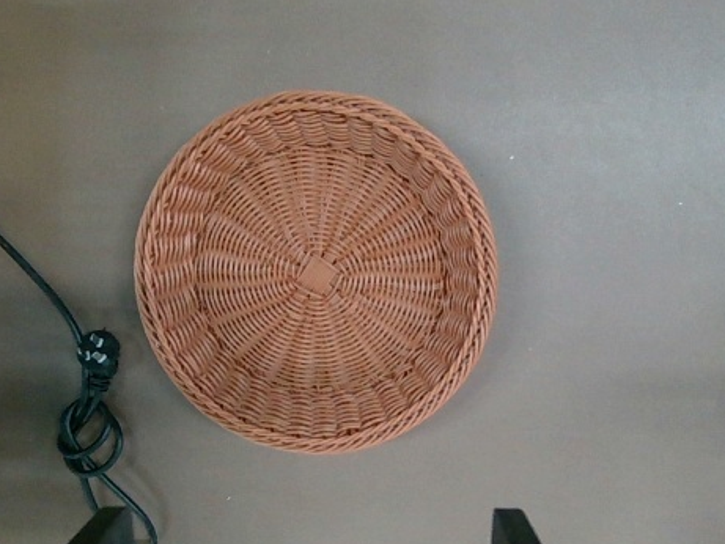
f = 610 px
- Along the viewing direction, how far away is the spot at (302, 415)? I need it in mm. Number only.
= 529
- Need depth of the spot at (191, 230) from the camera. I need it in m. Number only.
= 0.524
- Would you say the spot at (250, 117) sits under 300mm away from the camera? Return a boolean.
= false
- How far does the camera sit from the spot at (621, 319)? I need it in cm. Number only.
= 54.2
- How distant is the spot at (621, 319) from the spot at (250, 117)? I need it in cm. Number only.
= 36.2
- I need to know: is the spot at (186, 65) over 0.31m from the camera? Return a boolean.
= true
